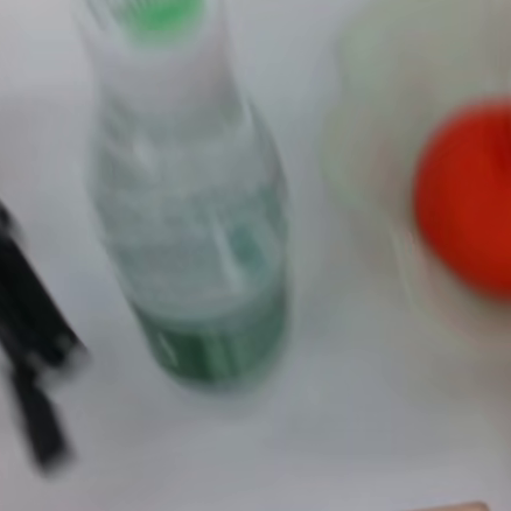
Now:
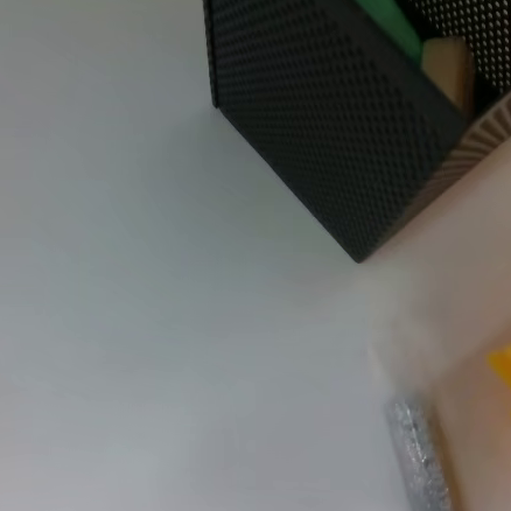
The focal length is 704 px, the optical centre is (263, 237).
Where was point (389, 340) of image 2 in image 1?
out of view
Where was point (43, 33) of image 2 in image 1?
[398, 457]
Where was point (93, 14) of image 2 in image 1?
[440, 450]
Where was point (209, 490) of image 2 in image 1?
out of view
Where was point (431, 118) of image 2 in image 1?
out of view
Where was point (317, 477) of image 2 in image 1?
out of view
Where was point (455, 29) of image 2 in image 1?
out of view
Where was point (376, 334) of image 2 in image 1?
out of view
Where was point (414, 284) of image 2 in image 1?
out of view
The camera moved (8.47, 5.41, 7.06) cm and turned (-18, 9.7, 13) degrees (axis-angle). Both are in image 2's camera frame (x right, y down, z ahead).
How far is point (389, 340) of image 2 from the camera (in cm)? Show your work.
In image 1: out of view, so can't triangulate
Depth by eye ~ 21.4 cm
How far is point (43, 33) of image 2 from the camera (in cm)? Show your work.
In image 1: (398, 457)
Lens distortion: small
Without the rotation = (398, 457) rotated by (18, -9.7, -13) degrees = (293, 208)
Shift in x = 293 - 43 = 250 px
Pixels from centre = 293 - 263 = 30 px
Depth = (focal length * move right - pixels from centre * move ahead) / shift = (704 * 8.47 - 30 * 7.06) / 250 = (5962.88 - 211.8) / 250 = 5751.08 / 250 = 23.0 cm
